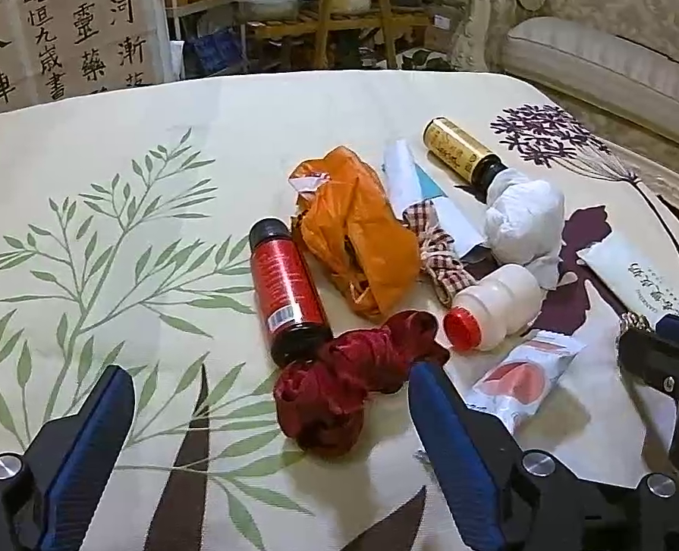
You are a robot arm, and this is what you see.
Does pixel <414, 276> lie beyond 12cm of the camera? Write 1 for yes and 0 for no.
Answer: 1
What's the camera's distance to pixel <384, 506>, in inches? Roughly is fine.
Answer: I'd estimate 5in.
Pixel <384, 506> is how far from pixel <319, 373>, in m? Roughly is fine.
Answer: The distance is about 0.05m.
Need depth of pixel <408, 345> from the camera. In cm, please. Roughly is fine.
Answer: The camera is 16cm from pixel <408, 345>.
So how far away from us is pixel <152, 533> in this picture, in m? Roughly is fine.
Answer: Looks like 0.12m.
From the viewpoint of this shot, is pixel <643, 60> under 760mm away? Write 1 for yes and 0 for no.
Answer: 0
